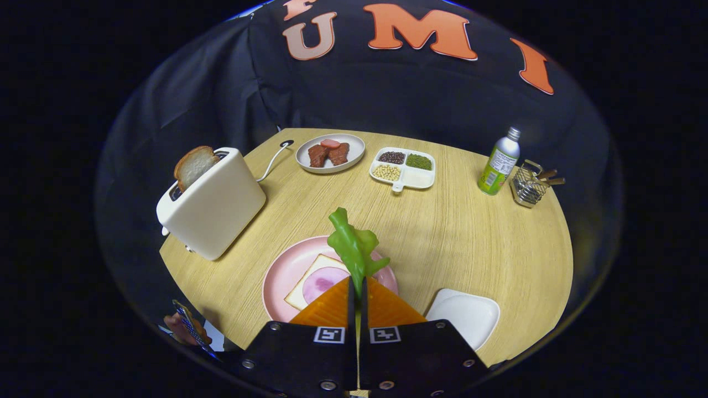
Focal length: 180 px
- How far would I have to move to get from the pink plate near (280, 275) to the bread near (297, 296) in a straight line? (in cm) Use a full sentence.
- The vector from the pink plate near (280, 275) to the bread near (297, 296) has a length of 5.5 cm.
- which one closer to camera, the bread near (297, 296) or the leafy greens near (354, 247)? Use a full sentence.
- Between the bread near (297, 296) and the leafy greens near (354, 247), the one closer to the camera is the leafy greens.
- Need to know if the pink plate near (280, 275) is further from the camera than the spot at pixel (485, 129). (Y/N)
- N
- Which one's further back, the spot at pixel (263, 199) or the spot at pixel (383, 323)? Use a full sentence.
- When the spot at pixel (263, 199) and the spot at pixel (383, 323) are compared by camera distance, the farther is the spot at pixel (263, 199).
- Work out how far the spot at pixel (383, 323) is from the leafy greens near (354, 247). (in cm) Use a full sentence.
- The distance from the spot at pixel (383, 323) to the leafy greens near (354, 247) is 8.1 cm.
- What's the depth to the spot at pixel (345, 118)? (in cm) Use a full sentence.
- In this image, the depth of the spot at pixel (345, 118) is roughly 77.8 cm.
